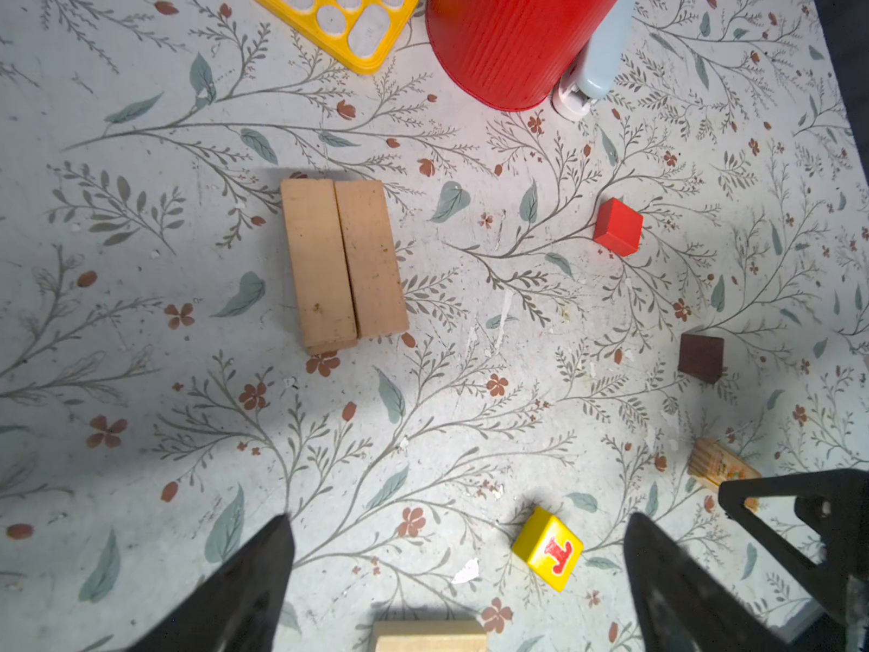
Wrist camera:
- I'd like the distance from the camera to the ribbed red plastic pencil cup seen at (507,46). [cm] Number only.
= 21.7
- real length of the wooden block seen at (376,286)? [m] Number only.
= 0.075
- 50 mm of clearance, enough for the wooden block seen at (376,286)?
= Yes
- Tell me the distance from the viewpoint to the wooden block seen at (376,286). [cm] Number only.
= 18.3
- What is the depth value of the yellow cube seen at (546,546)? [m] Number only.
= 0.209
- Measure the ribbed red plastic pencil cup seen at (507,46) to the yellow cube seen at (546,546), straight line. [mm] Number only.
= 274
